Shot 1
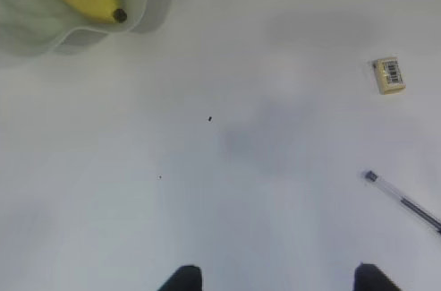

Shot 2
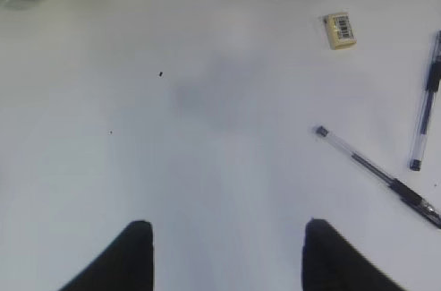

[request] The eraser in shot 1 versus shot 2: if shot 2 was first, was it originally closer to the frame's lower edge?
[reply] no
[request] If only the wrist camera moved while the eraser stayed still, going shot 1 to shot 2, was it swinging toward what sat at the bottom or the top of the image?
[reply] the bottom
